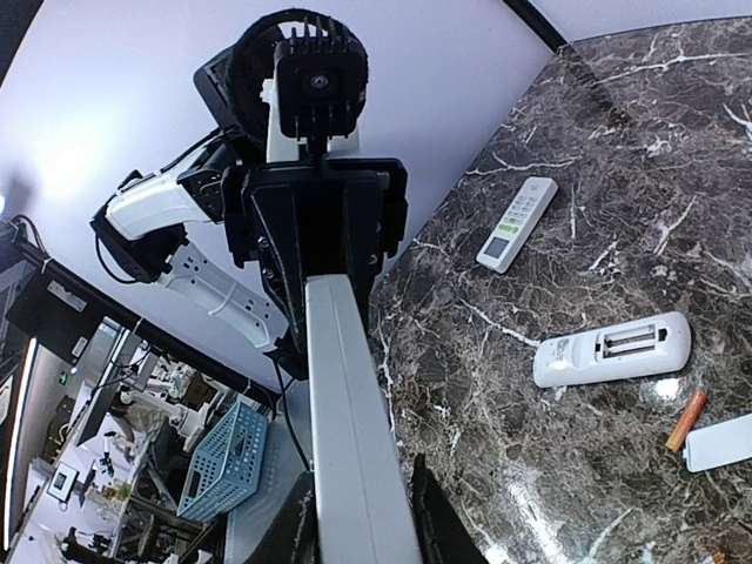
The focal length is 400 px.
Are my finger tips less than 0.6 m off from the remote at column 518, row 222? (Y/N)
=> Y
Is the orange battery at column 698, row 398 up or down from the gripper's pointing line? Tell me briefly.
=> The gripper should go down.
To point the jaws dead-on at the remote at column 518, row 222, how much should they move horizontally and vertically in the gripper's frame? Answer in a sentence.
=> It's 0.187 m right and 0.047 m down in the gripper's frame.
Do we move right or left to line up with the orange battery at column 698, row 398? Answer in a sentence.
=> The orange battery at column 698, row 398 is positioned to the gripper's right.
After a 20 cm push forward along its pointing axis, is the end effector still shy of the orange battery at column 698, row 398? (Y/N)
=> N
